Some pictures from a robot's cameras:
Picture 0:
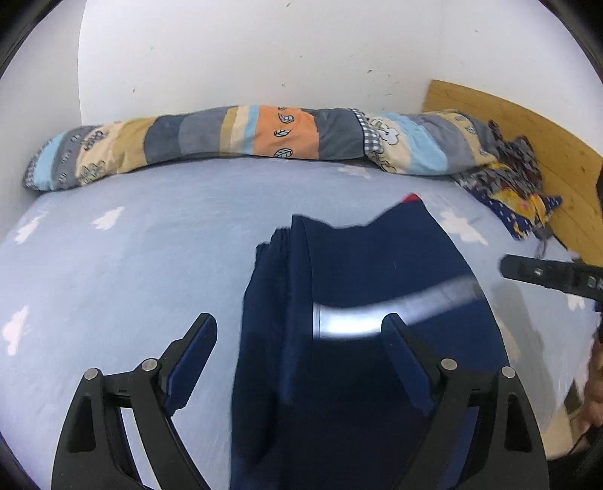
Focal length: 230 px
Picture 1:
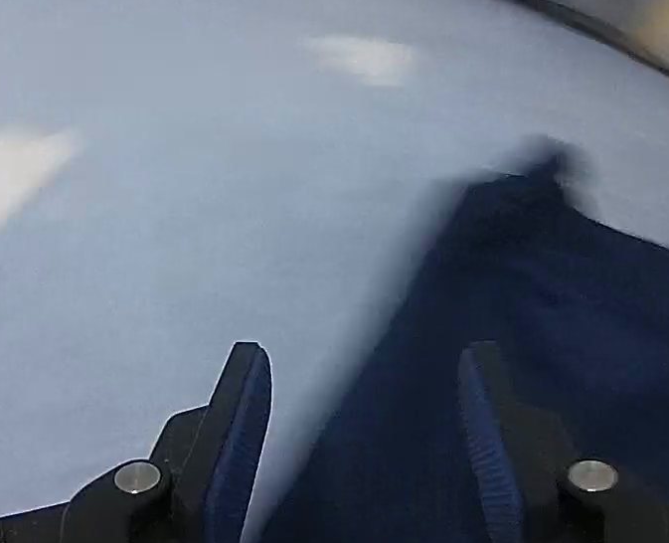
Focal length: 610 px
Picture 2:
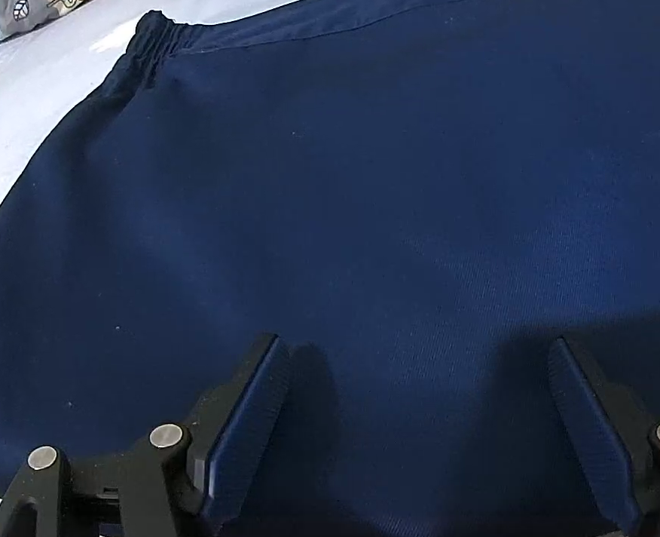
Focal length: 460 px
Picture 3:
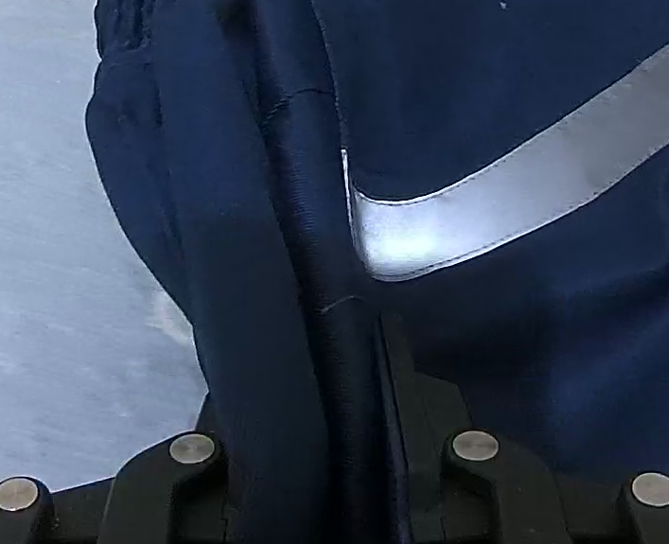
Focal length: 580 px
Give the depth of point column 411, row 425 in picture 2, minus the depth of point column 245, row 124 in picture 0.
-42.2 cm.
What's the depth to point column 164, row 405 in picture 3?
Around 19.9 cm.
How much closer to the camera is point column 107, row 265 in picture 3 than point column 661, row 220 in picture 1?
17.9 cm.
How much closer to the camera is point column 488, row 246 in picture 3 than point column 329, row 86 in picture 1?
27.0 cm.
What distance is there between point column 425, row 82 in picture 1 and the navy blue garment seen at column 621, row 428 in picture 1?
Around 30.3 cm.
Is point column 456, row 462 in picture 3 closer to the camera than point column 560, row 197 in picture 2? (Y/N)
Y.
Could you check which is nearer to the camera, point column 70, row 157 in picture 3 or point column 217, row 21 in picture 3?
Point column 217, row 21 in picture 3.
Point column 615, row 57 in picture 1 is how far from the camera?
Around 60.0 cm.
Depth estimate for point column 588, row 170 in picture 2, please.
Around 13.8 cm.
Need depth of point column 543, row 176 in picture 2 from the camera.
Around 14.2 cm.
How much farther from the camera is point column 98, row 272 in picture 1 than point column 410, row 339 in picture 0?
18.0 cm.
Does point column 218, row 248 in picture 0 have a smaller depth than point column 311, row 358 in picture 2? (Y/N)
N.
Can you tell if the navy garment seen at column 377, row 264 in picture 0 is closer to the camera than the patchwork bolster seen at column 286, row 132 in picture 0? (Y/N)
Y.
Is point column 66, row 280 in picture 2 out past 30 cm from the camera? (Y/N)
N.
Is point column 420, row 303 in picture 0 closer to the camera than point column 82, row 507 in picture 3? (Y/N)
N.
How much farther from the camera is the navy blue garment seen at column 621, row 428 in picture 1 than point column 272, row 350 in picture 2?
13.7 cm.
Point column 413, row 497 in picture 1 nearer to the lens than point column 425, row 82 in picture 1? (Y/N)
Y.
